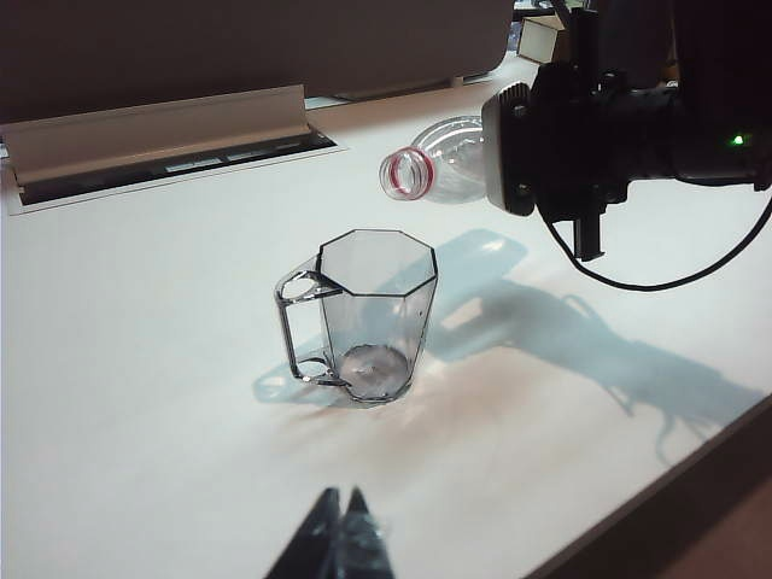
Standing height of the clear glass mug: 10.2 centimeters
